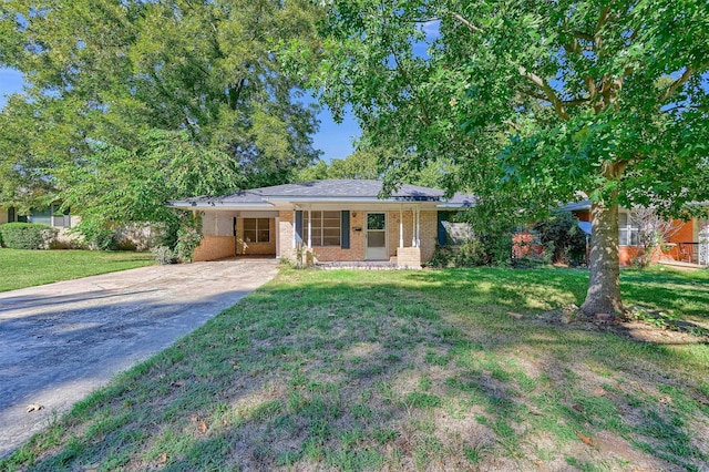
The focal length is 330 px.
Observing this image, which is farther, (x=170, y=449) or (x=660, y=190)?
(x=660, y=190)

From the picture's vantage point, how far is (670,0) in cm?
269

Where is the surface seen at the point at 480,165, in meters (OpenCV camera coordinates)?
(1.86, -1.04, 4.84)

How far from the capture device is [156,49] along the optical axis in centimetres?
1638

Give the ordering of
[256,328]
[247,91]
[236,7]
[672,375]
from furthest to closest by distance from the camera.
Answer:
1. [247,91]
2. [236,7]
3. [256,328]
4. [672,375]

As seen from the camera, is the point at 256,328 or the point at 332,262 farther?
the point at 332,262

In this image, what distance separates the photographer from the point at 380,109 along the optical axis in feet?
18.3

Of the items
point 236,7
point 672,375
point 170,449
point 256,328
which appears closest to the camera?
point 170,449

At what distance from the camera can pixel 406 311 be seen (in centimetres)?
569

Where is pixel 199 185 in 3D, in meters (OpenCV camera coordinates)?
(-6.67, -2.17, 14.13)

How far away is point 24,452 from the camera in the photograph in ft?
7.11

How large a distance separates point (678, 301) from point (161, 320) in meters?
9.77

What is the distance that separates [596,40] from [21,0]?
86.4ft

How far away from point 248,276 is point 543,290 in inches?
313

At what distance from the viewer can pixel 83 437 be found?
2322mm

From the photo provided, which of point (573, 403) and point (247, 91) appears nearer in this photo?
point (573, 403)

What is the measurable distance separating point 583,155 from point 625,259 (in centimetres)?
1511

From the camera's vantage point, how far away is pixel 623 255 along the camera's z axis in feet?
46.4

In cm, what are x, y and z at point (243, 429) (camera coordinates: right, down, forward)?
(-82, 142, 240)

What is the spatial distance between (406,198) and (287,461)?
10.0m

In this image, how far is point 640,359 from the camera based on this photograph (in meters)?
3.72

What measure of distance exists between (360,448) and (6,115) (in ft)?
84.5

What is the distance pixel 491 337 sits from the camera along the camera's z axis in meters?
4.42
